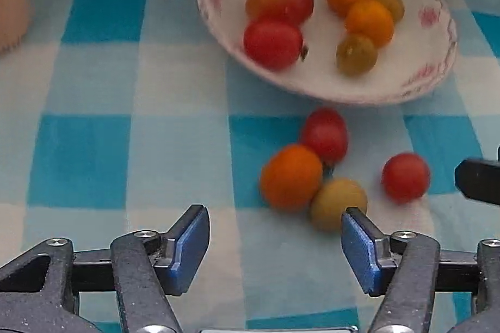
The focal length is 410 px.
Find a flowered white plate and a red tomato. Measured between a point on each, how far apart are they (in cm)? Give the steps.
Flowered white plate: pixel (413, 65), depth ≈ 26.3 cm
Red tomato: pixel (403, 176), depth ≈ 21.3 cm
Gap in the image plane ≈ 7.2 cm
Depth gap = 26.3 - 21.3 = 5.0 cm
Straight-line distance = sqrt(gap in the image plane^2 + depth gap^2) = sqrt(7.2^2 + 5.0^2) = 8.8 cm
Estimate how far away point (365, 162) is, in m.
0.235
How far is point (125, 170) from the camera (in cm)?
20.6
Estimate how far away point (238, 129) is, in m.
0.233
